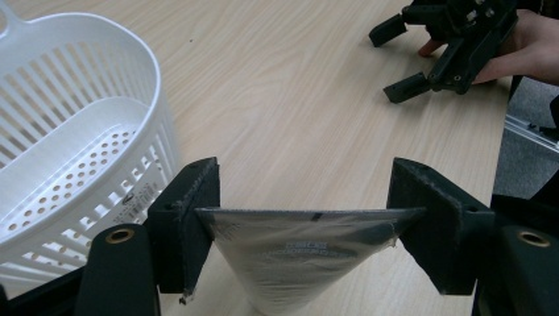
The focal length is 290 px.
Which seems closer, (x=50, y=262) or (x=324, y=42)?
(x=50, y=262)

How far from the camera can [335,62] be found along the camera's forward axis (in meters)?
0.336

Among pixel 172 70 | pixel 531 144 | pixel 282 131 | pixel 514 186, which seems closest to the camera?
pixel 282 131

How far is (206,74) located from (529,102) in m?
1.568

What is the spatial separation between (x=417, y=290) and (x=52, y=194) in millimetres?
287

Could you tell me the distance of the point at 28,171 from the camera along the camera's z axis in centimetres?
20.7

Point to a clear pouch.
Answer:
[299, 253]

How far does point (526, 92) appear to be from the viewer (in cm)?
131.3

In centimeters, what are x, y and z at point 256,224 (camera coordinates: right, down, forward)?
(-0.5, 1.6, 6.7)

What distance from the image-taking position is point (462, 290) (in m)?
0.070

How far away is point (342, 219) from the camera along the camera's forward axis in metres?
0.066

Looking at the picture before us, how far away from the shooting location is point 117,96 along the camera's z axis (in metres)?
0.235

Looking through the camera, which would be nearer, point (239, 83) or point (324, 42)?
point (239, 83)

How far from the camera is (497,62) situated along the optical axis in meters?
0.263

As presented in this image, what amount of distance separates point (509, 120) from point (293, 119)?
1.342 meters

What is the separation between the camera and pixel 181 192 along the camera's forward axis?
0.249ft

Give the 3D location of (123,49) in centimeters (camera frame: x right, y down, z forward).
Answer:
(-10.4, -7.3, 19.0)

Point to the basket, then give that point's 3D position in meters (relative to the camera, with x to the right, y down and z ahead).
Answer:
(73,144), at (-0.166, -0.011, 0.229)

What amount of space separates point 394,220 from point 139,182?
0.136m
